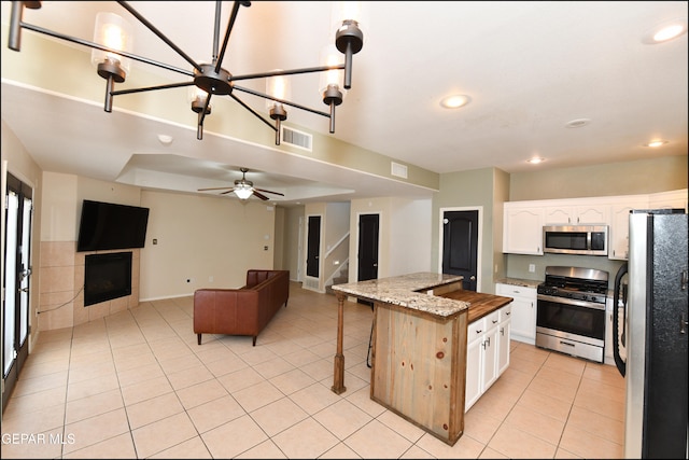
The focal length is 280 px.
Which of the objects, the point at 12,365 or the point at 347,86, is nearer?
the point at 347,86

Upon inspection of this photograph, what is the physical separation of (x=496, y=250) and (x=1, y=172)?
16.2ft

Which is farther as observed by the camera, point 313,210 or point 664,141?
point 313,210

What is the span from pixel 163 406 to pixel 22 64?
97.5 inches

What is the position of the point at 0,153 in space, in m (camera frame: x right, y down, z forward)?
(-1.63, -0.36, 1.33)

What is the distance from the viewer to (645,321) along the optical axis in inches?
54.1

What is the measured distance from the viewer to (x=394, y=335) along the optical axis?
234 cm

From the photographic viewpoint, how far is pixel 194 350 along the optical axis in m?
3.44

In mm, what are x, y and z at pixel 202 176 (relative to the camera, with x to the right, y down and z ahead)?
(-2805, -1067, 5570)

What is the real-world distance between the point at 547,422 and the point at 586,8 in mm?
2686

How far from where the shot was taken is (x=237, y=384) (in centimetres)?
270

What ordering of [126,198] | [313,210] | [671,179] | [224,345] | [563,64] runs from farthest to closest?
[313,210], [126,198], [224,345], [563,64], [671,179]

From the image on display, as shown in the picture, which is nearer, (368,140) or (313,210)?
(368,140)

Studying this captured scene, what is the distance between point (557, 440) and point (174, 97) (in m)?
3.57

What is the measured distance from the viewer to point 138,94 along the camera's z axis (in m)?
1.87

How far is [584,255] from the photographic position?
3.88 m

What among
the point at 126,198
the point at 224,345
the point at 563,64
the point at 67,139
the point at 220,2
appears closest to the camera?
the point at 220,2

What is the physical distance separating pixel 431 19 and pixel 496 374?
2.93 m

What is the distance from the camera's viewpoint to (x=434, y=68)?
183 cm

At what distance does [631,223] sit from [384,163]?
262 centimetres

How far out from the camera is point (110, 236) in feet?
14.9

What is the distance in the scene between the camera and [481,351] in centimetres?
240

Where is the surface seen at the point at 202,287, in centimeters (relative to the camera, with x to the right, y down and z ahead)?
(-326, 131, 647)
